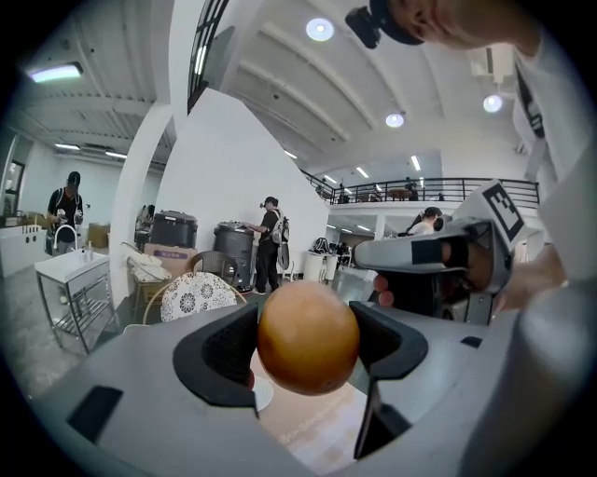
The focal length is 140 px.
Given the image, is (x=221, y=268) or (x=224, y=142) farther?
(x=224, y=142)

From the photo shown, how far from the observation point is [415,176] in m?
6.087

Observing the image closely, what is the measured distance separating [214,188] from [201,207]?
38.4 cm

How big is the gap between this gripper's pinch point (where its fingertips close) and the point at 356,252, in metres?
0.060

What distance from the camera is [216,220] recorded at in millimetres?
2238

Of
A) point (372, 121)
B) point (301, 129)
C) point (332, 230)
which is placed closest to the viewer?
point (372, 121)

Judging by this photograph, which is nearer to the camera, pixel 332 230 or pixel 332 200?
pixel 332 200

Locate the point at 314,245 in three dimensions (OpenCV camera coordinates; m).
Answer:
(0.377, 0.216, 3.656)

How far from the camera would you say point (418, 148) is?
4322 mm

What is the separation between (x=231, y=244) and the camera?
179.3cm

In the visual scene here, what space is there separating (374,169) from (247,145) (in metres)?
6.895

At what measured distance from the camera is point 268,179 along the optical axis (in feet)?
9.077

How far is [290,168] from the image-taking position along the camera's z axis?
3.084 metres

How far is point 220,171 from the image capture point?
2.172 metres

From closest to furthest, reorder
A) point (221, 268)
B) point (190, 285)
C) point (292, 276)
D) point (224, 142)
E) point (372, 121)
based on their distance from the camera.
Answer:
point (190, 285), point (221, 268), point (224, 142), point (292, 276), point (372, 121)

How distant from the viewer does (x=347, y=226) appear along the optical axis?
8.447 meters

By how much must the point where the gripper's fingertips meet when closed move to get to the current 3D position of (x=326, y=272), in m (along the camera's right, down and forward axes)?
(0.697, 0.921, 3.670)

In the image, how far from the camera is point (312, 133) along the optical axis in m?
5.859

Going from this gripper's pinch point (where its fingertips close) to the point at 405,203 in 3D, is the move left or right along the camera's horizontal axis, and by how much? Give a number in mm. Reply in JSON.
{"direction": "right", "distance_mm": 3357}

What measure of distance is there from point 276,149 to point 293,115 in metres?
3.890

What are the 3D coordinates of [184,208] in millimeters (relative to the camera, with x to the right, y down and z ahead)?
(-1892, -475, 1892)

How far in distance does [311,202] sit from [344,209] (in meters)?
2.726

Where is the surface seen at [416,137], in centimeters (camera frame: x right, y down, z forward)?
(473.4, -409.0, 403.4)

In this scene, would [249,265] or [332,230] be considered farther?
[332,230]

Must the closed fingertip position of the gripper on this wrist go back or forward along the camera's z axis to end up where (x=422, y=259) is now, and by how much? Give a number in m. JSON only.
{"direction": "back", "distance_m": 0.025}

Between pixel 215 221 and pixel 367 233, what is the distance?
26.765 ft

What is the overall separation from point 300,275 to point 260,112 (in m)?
6.730
